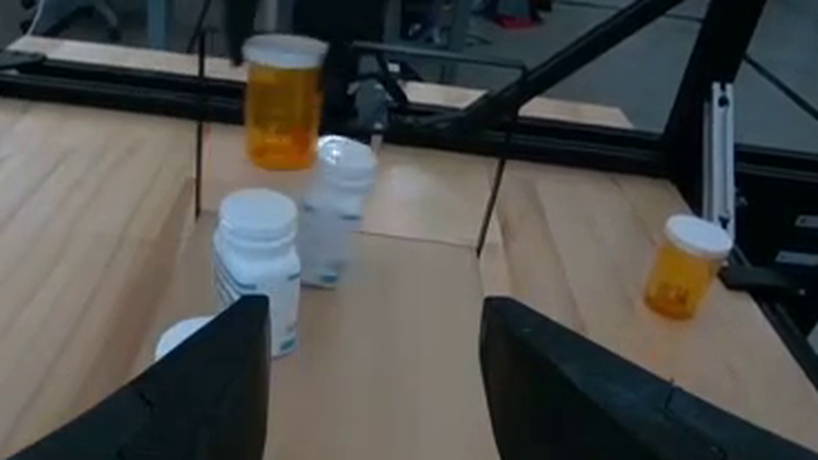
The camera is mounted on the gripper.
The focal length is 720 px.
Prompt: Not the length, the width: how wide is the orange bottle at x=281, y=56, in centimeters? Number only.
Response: 4.2

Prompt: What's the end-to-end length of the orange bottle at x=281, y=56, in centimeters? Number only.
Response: 7.6

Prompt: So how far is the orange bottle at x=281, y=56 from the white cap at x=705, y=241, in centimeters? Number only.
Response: 34.0

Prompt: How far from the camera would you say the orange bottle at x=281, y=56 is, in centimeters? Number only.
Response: 37.5

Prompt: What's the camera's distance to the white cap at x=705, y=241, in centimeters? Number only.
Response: 51.0

